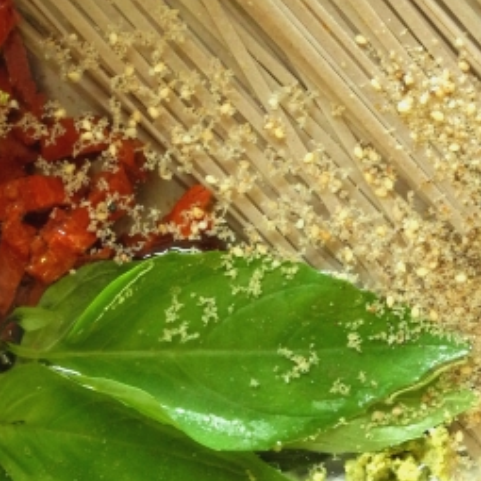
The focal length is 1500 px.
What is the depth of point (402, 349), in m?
0.301
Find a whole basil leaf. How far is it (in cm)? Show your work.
Location: (244, 349)
Endpoints: (25, 338), (463, 357)
Span in pixels = √((463 - 25)² + (357 - 338)²) = 438 px
Physical span ≈ 8.7 cm
Depth = focal length · physical span / span in pixels = 1500 · 8.7 / 438 = 29.8 cm
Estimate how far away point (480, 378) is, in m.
0.309
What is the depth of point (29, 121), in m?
0.310
